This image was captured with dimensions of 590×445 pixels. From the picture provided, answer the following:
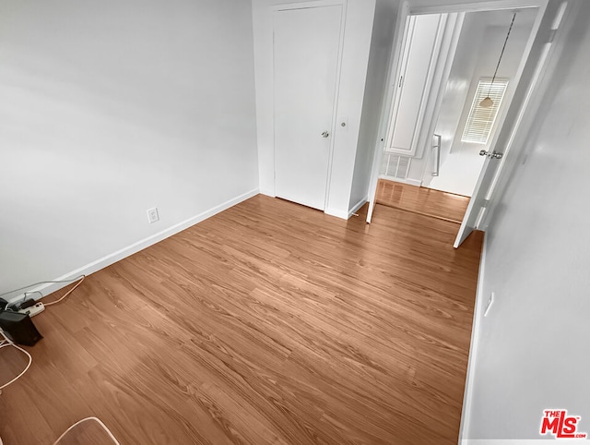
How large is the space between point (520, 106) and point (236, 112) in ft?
8.90

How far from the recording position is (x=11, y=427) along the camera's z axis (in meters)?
1.17

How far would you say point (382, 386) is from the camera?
1.39 m

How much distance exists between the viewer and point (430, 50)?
11.1ft

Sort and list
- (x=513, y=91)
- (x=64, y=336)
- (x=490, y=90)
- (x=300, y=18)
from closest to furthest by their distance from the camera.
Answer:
1. (x=64, y=336)
2. (x=513, y=91)
3. (x=300, y=18)
4. (x=490, y=90)

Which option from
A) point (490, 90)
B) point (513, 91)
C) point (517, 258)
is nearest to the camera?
point (517, 258)

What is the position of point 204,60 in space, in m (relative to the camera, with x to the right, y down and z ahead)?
(-0.84, -1.50, 2.38)

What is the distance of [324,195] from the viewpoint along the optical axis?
313 centimetres

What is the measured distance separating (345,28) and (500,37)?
3723 millimetres

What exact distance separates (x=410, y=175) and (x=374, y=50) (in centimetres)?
228

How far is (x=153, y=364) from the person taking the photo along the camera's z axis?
146cm

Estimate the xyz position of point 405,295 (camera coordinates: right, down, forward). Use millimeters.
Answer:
(849, 565, 1978)

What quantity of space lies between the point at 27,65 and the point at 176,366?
1924 millimetres

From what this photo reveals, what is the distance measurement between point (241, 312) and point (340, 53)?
245 centimetres

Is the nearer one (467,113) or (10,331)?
(10,331)

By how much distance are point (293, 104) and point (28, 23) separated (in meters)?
2.09

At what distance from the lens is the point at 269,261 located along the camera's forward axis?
90.7 inches

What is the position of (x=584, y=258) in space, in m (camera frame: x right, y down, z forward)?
(0.82, 0.10, 0.73)

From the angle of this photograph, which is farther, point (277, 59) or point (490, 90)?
point (490, 90)

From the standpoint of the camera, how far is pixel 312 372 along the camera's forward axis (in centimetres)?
144

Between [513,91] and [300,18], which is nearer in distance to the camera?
[513,91]

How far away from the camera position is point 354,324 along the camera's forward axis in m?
1.73

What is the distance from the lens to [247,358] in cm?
150
